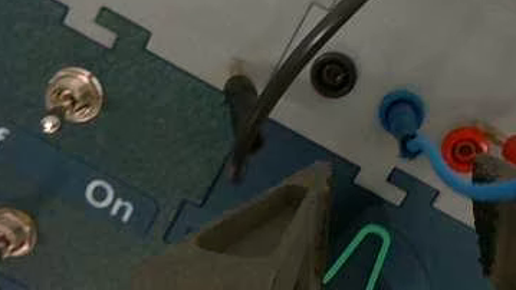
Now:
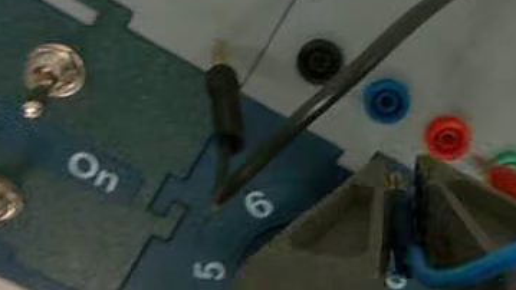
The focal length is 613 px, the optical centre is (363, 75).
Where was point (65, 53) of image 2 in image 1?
[84, 76]
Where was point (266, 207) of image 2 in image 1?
hidden
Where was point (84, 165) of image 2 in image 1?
[99, 194]
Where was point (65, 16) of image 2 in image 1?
[86, 40]
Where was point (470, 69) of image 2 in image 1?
[483, 77]
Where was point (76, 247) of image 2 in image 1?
[90, 284]
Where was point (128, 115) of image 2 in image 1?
[145, 139]
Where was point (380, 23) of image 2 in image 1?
[391, 34]
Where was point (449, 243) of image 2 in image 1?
on the gripper
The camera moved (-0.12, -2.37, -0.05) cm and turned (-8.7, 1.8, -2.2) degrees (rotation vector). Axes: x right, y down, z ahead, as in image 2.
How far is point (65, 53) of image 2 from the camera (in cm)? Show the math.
In image 1: (84, 76)
Lens distortion: small
With the camera's turn undone = (84, 76) rotated by (8.7, -1.8, 2.2) degrees = (59, -30)
Disparity in y = -30 - 53 = -83 px
Pixels from centre = -30 - 75 = -105 px
Depth = (focal length * move down - pixels from centre * move ahead) / disparity = (613 * (-2.37) - (-105) * (-0.05)) / (-83) = (-1452.81 - 5.25) / (-83) = -1458.06 / (-83) = 17.6 cm
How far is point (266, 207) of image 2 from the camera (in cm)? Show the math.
In image 1: hidden, so can't triangulate
Depth: about 19.8 cm
